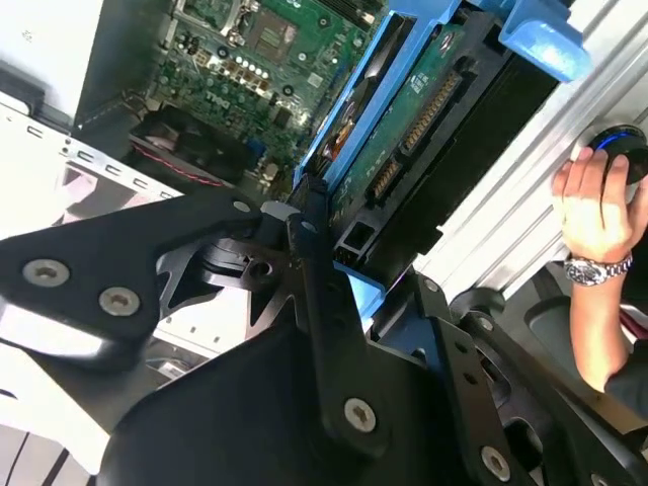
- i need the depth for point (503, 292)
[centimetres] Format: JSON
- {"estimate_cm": 58.2}
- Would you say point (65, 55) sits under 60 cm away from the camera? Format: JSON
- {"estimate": true}
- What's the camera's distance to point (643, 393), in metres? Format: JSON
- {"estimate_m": 0.582}
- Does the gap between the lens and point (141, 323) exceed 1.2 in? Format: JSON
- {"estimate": true}
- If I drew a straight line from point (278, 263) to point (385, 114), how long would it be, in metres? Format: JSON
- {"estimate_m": 0.060}
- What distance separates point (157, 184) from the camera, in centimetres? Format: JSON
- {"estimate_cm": 31.4}
